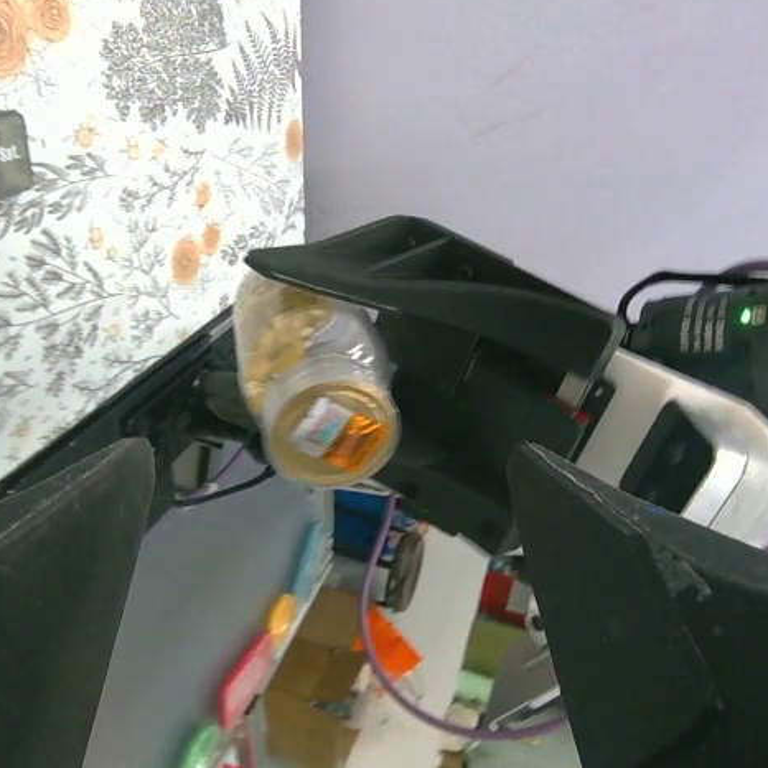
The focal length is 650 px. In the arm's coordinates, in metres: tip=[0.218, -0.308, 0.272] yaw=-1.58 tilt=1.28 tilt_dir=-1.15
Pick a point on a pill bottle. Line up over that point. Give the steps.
Pill bottle: pixel (310, 355)
Going straight down, the gripper lands: left of the picture
Error right in the picture: about 0.046 m
Error up in the picture: about 0.002 m
Picture right, in the arm's axes = (cos(yaw), sin(yaw)) = (cos(-1.58), sin(-1.58)) = (-0.009, -1.000)
Picture up, in the arm's axes = (-sin(yaw), cos(yaw)) = (1.000, -0.009)
Move = error right * picture right + error up * picture up = 0.046 * (-0.009, -1.000) + 0.002 * (1.000, -0.009) = (0.002, -0.046) m
Goal = tip + move = (0.218, -0.308) + (0.002, -0.046) = (0.220, -0.354) m
Distance to move = sqrt(0.002^2 + (-0.046)^2) = 0.046 m
Lined up to begin with (within 0.02 m)? 0.046 >= 0.02, so no
